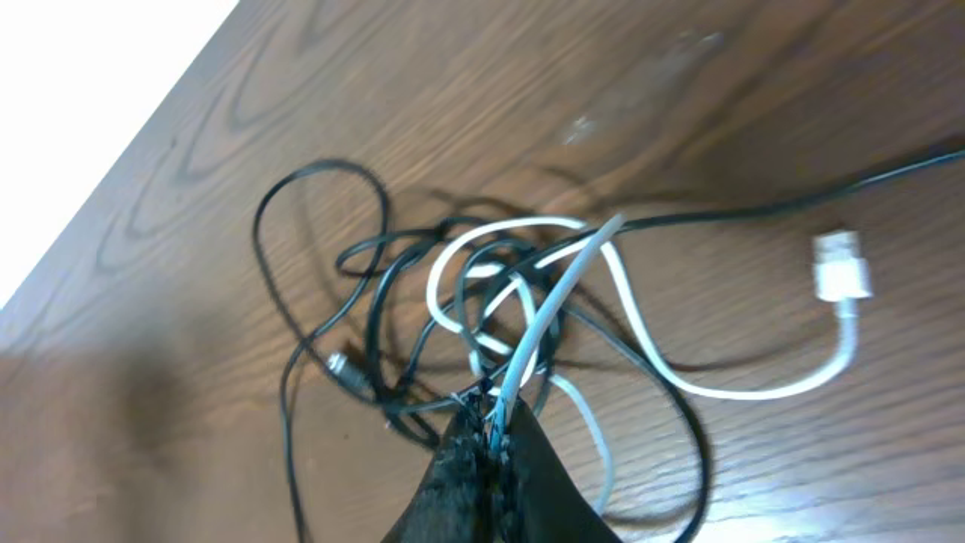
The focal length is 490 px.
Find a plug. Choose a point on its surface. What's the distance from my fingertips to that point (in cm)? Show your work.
Where the fingertips would meet: at (477, 449), depth ≈ 9.5 cm
Plug: at (842, 279), depth ≈ 18.2 cm
Forward = object depth - fingertip depth = 18.2 - 9.5 = 8.7 cm
Right of the fingertips ≈ 13.7 cm
Down from the fingertips ≈ -3.1 cm
Straight-line distance = √(forward² + right² + down²) = √(8.7² + 13.7² + (-3.1)²) = 16.5 cm
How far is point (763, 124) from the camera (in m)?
0.205
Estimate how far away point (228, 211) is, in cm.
41.7
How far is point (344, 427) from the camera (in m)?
0.323
